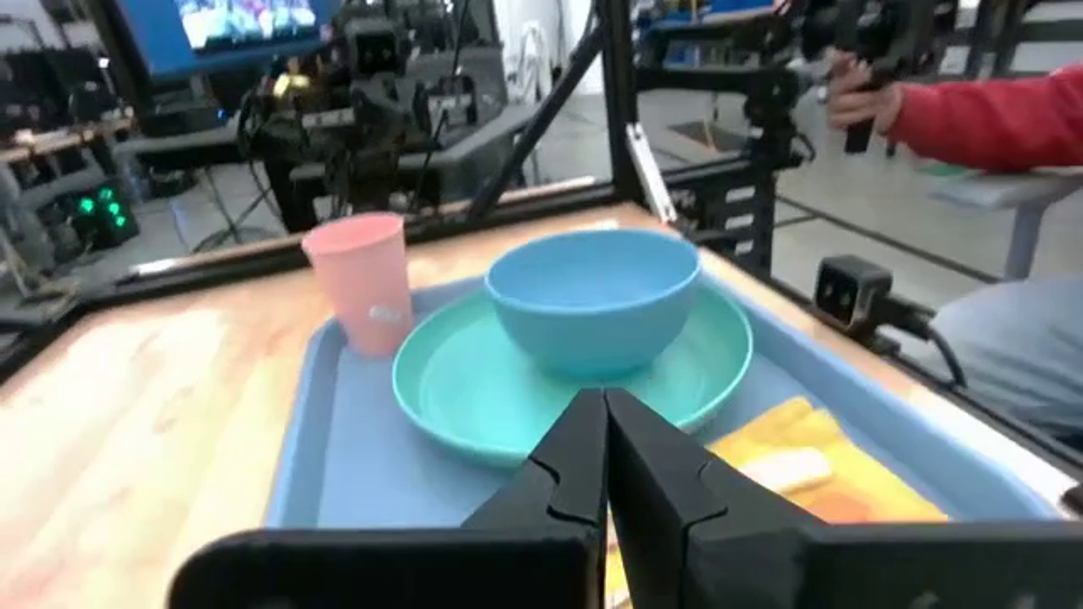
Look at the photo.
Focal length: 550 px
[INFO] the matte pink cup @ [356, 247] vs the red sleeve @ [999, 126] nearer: matte pink cup
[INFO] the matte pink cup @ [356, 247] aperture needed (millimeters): 67
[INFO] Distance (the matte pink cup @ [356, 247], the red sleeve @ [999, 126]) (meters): 0.799
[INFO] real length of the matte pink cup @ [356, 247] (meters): 0.121
